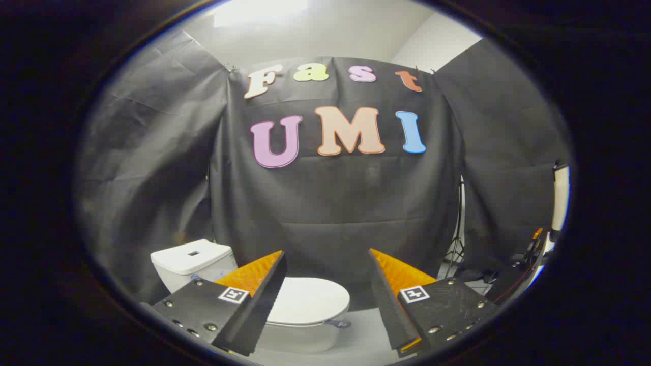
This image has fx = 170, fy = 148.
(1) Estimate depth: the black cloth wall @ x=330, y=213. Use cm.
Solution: 85.8
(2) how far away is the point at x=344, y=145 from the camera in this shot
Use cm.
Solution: 85.5
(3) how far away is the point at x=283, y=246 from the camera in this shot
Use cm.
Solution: 84.8
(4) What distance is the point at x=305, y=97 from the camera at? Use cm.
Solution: 86.6
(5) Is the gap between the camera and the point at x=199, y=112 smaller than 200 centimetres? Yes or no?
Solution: Yes.
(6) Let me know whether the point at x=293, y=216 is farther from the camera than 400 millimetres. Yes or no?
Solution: Yes.
